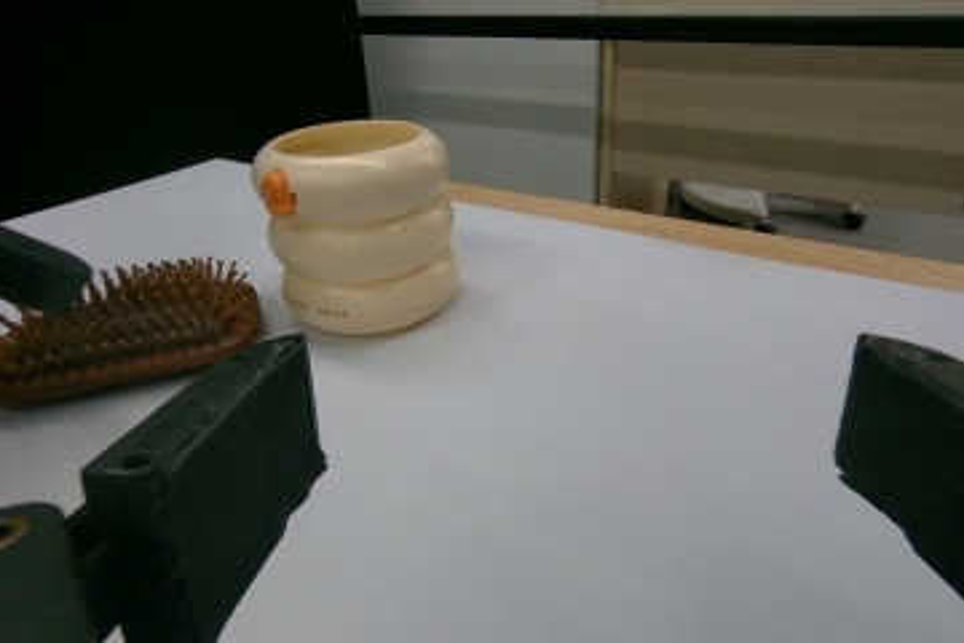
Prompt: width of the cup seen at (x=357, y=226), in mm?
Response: 94 mm

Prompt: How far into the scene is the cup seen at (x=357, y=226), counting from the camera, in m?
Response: 0.288 m

